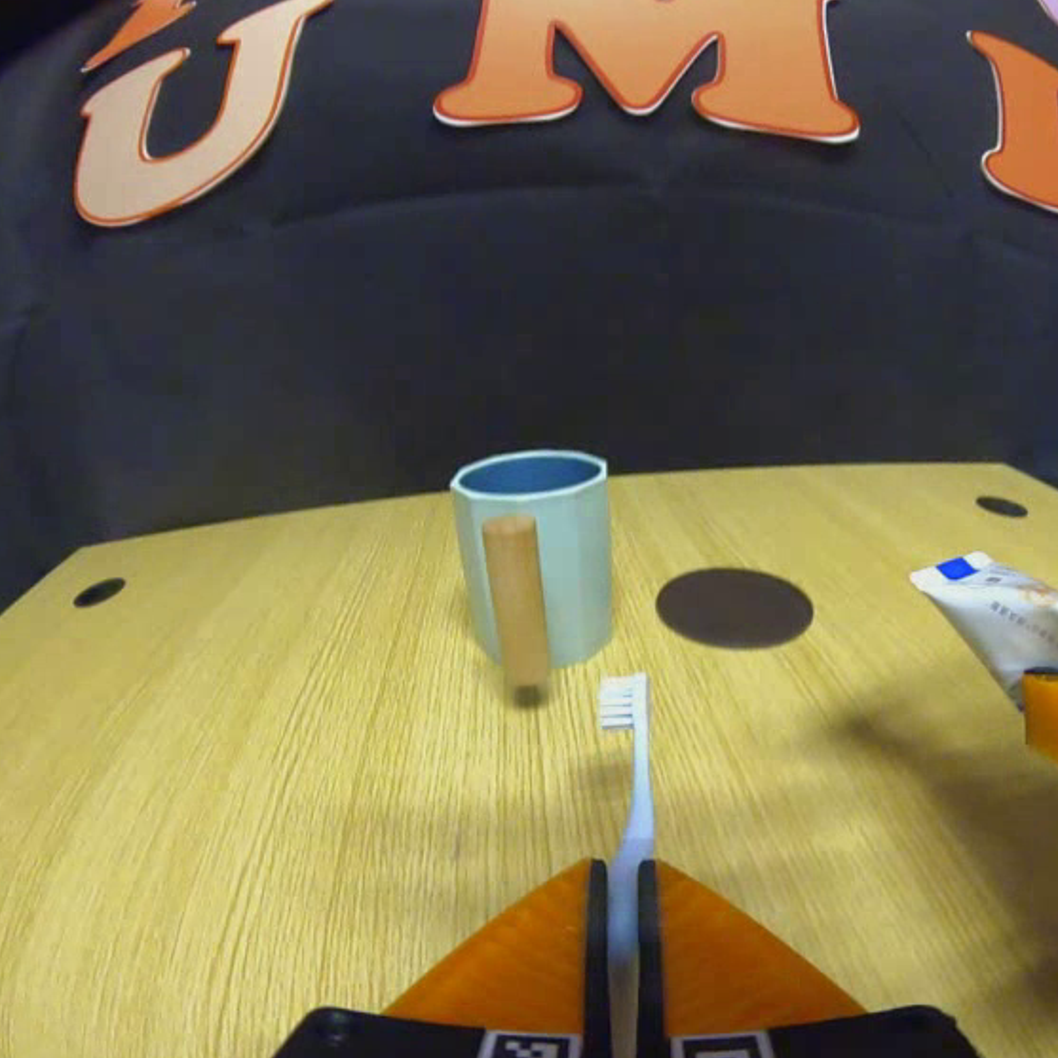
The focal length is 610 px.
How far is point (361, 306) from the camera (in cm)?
44.3
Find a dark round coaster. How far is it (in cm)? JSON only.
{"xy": [734, 606], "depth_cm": 39.1}
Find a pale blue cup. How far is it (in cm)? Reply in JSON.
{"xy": [557, 551], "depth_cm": 30.2}
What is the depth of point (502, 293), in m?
0.458
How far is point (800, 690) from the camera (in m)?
0.319
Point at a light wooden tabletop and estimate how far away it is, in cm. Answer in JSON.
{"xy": [247, 800], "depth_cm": 25.4}
